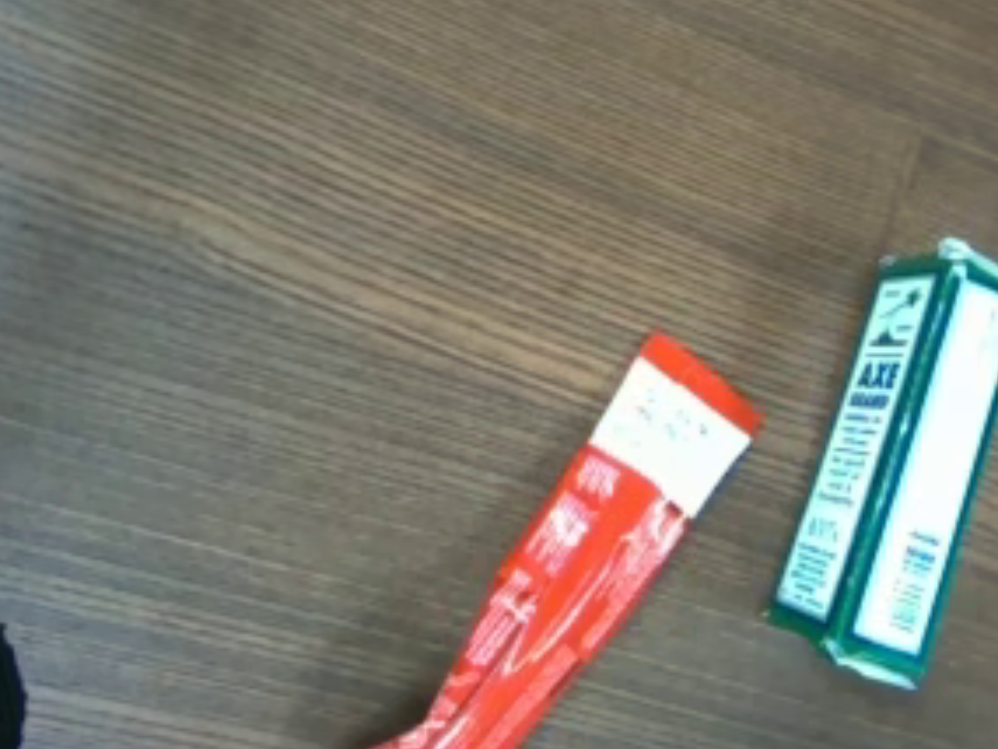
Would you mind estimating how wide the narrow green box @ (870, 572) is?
Around 3.5 centimeters across.
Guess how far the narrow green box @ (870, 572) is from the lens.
Its depth is about 25.3 centimeters.
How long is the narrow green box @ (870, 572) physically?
It's about 9.9 centimeters long.
